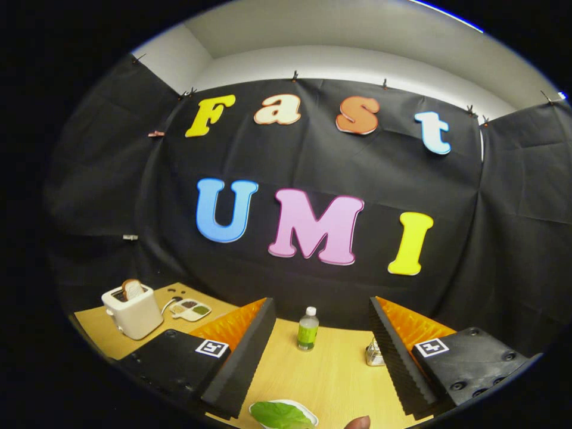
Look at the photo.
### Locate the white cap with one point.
(x=311, y=311)

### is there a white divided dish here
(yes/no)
Yes

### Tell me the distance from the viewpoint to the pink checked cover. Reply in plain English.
This image doesn't seem to have a pink checked cover in it.

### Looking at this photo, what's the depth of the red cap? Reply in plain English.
I don't see the red cap anywhere in the frame.

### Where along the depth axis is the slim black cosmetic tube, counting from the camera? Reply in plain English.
I can't find the slim black cosmetic tube in this picture.

